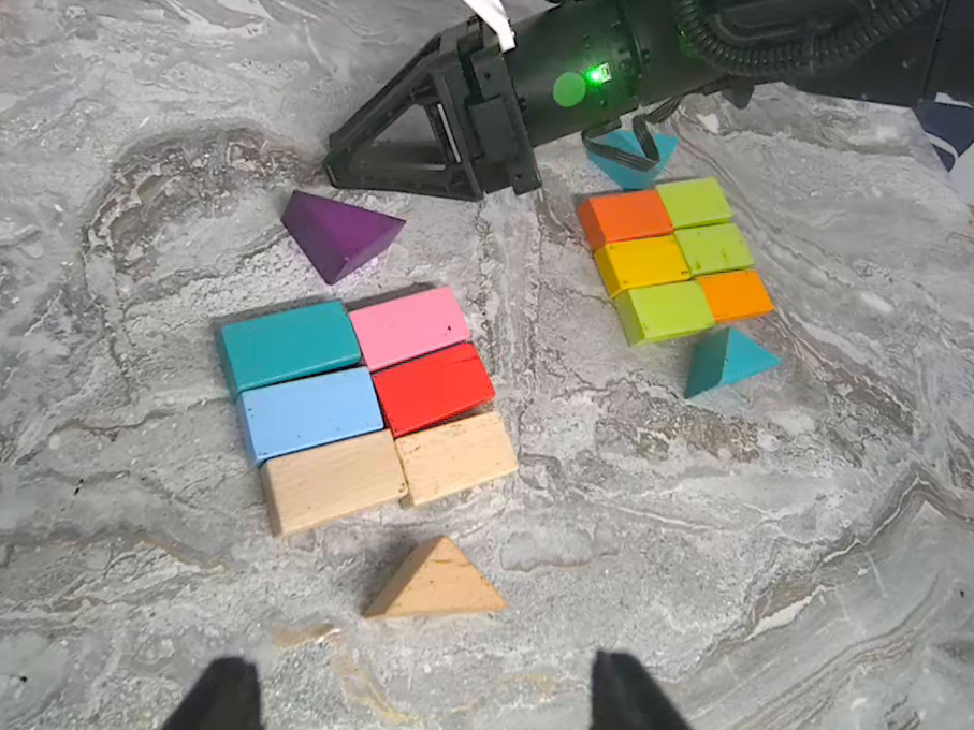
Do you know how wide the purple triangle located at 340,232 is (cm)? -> 4.9 cm.
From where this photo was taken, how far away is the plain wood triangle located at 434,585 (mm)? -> 310 mm.
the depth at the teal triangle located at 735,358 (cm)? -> 42.1 cm.
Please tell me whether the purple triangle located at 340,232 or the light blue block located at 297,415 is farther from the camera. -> The purple triangle.
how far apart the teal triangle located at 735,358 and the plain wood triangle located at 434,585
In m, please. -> 0.225 m.
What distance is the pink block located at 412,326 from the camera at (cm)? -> 35.6 cm.
